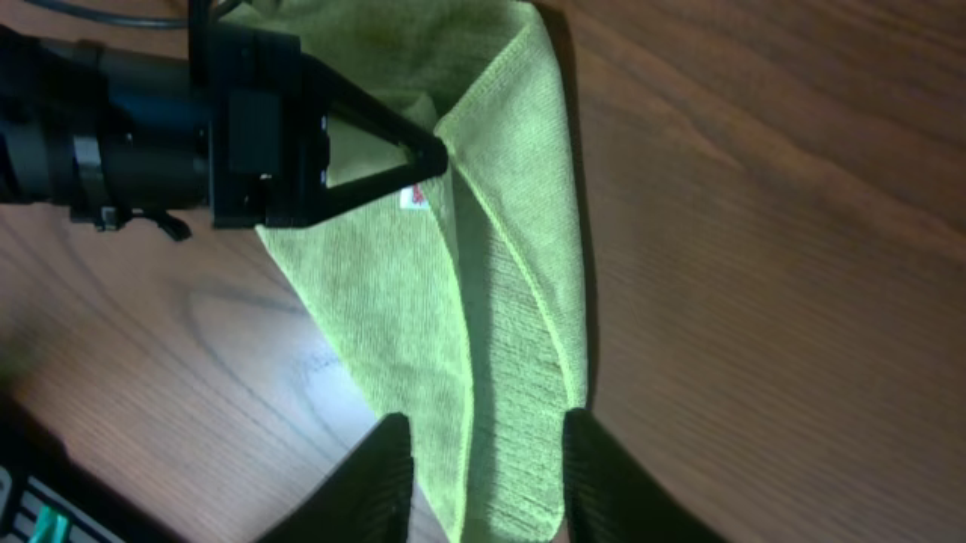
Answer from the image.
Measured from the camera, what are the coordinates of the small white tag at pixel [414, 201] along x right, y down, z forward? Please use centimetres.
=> (-3.5, -3.7, 26.5)
